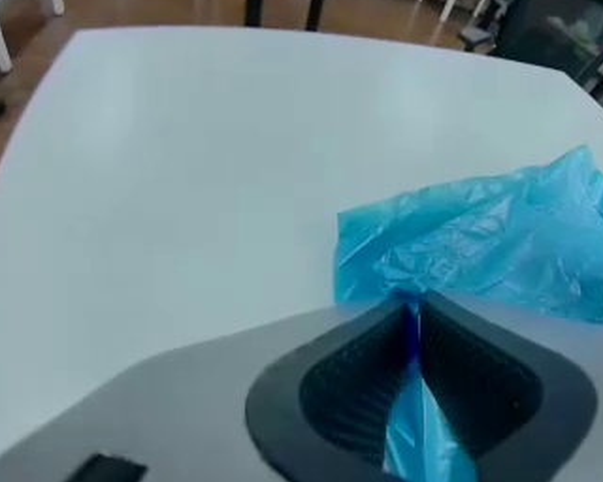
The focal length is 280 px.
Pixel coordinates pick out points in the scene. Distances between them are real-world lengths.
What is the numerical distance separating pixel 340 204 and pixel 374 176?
3.5 centimetres

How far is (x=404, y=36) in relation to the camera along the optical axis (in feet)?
6.38

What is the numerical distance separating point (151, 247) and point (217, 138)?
3.13 inches

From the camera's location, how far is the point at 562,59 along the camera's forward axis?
0.64 m

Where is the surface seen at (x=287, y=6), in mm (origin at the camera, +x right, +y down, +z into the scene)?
(-265, -1863, 1888)

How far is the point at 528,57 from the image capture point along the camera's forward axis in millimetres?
735

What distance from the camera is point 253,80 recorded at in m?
0.21

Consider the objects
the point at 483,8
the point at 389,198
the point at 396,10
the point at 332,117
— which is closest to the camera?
the point at 389,198

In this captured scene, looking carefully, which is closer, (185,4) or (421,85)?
(421,85)

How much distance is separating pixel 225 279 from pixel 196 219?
36 mm

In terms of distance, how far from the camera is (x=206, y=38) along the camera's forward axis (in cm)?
23.2

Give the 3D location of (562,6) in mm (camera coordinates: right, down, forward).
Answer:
(956, -862, 509)

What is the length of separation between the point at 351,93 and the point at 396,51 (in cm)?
12.0

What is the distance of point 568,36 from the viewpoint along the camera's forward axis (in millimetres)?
569

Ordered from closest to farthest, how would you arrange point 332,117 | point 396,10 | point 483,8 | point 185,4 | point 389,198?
point 389,198
point 332,117
point 185,4
point 396,10
point 483,8

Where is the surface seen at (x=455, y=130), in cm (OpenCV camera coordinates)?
(13.7, -9.7, 21.8)

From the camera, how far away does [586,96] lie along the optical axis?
12.24 inches

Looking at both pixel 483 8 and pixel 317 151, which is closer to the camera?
pixel 317 151

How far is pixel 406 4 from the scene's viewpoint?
7.936 ft

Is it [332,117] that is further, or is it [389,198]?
[332,117]

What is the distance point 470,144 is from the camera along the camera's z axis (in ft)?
0.70

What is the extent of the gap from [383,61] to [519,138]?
0.18m

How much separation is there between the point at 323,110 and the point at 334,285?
136 mm
